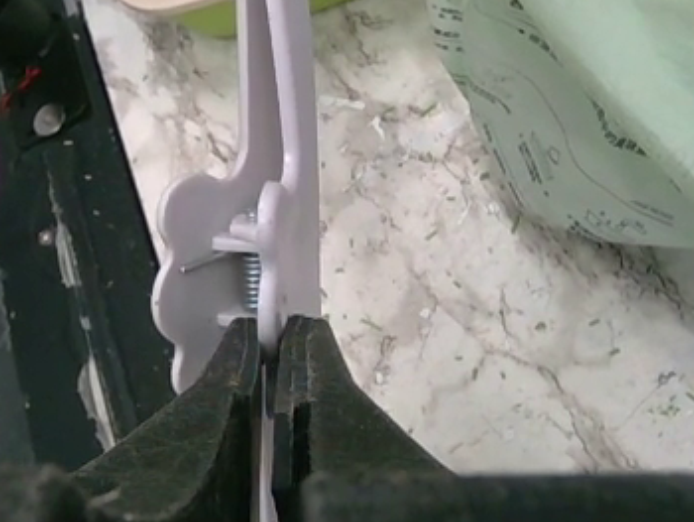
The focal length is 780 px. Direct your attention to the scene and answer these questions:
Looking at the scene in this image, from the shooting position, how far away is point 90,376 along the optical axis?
20.69 inches

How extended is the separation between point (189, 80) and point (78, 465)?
285mm

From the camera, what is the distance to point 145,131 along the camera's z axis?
0.579 m

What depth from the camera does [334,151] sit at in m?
0.515

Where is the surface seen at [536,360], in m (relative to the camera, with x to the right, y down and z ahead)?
(0.102, 0.053, 0.429)

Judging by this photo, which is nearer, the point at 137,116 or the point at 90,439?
the point at 90,439

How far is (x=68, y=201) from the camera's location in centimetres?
58.3

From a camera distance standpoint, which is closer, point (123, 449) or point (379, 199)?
point (123, 449)

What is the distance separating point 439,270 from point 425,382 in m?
0.066

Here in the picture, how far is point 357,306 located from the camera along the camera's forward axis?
475 mm

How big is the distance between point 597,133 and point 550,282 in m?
0.135

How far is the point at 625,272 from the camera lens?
16.80 inches

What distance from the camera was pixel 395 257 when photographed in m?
0.477

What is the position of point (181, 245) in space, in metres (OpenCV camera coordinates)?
(-0.027, -0.003, 0.126)

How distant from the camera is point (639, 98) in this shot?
27.3 centimetres

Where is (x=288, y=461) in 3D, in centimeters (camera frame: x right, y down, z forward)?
(-0.6, 2.2, 8.5)

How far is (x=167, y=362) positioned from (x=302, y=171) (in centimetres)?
38.6

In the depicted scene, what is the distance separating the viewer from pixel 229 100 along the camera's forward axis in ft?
1.838

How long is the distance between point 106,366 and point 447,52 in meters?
0.304

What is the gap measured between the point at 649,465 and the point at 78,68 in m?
0.503

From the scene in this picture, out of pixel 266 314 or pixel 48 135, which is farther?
pixel 48 135

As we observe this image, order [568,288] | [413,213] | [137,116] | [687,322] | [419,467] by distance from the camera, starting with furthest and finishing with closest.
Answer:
1. [137,116]
2. [413,213]
3. [568,288]
4. [687,322]
5. [419,467]

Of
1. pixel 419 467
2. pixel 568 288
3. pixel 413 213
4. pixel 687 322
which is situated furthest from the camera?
pixel 413 213
